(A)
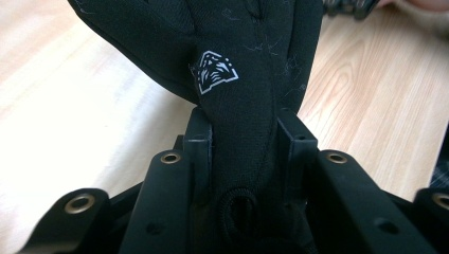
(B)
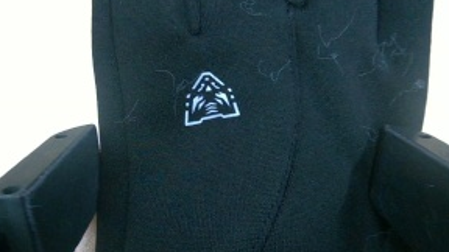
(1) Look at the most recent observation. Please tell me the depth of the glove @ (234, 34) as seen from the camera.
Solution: 10.6 centimetres
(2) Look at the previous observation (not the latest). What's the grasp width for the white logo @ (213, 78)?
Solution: 1.6 centimetres
